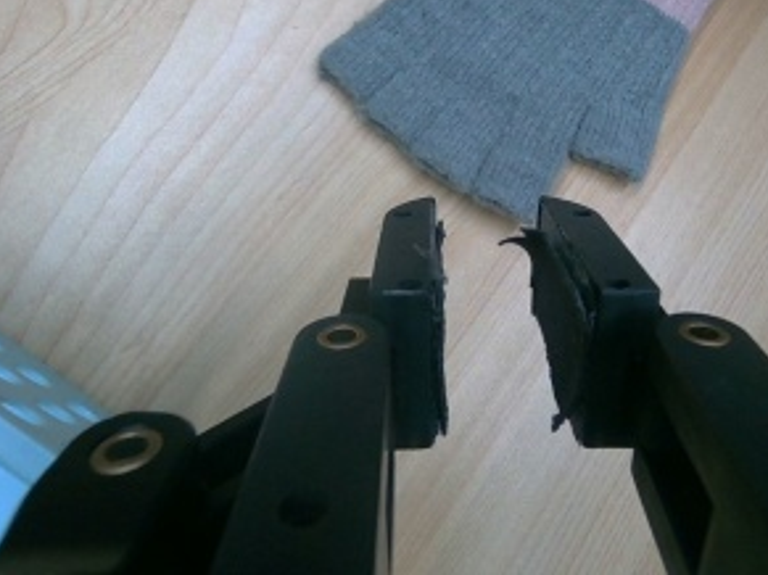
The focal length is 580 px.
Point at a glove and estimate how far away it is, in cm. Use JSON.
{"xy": [508, 67], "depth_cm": 21.3}
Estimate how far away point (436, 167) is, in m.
0.195
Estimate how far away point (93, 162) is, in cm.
17.7
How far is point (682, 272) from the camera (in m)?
0.210
